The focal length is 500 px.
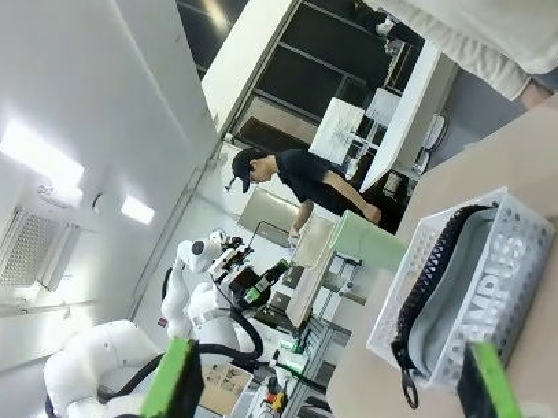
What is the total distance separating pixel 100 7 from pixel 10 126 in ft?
3.396

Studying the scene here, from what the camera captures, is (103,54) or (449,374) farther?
(103,54)

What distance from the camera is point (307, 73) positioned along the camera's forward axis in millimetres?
5187

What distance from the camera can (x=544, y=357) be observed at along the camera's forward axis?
1.401ft

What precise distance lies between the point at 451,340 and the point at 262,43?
5.098m

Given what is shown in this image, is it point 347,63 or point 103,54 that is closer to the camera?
point 103,54

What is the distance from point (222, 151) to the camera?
571.2 centimetres

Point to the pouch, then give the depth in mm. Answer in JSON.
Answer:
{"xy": [450, 298], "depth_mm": 492}

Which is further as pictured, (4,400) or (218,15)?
(218,15)

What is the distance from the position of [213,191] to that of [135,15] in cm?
256.2

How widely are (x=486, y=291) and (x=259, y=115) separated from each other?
5.011 metres

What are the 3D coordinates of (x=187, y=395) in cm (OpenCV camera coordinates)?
(-2.4, 4.9, 12.3)

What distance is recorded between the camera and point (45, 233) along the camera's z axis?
368.3 cm

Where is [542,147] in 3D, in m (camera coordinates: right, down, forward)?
(0.380, -0.088, 0.651)

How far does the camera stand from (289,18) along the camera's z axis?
516.9cm

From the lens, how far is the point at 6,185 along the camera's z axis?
9.876 ft

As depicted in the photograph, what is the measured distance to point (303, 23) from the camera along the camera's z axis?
5.173 meters

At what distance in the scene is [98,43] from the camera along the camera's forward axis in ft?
10.751
